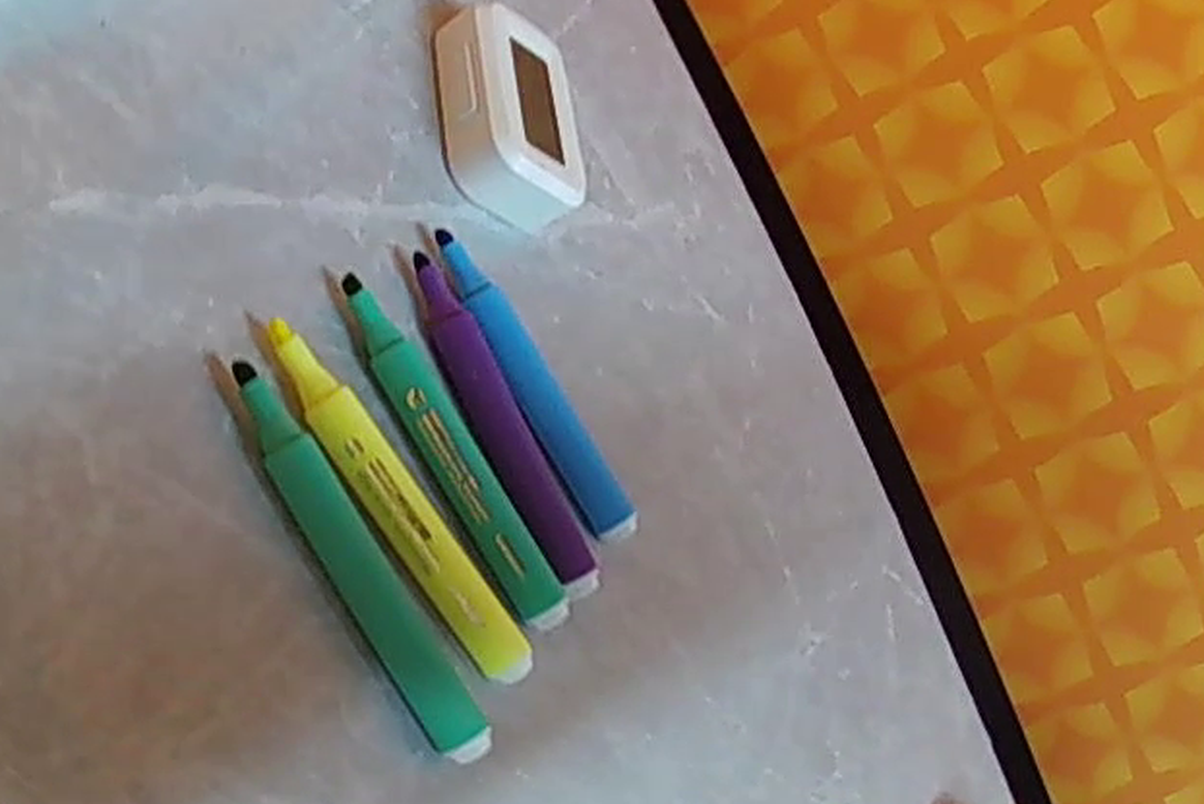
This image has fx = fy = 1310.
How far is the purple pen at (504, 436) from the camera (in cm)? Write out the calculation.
Physical size: about 12.1 cm
Edge pixels: (412, 258), (585, 592)
Size in the image = sqrt((585 - 412)^2 + (592 - 258)^2) = 376 px
Distance from the camera = focal length * physical size / size in the image = 1310 * 12.1 / 376 = 42.2 cm
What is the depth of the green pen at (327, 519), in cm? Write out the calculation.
Physical size: about 12.3 cm
Edge pixels: (233, 364), (472, 758)
Size in the image = sqrt((472 - 233)^2 + (758 - 364)^2) = 461 px
Distance from the camera = focal length * physical size / size in the image = 1310 * 12.3 / 461 = 35.0 cm
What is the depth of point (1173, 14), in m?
0.65
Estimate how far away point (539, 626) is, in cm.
39.9
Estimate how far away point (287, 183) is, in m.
0.39
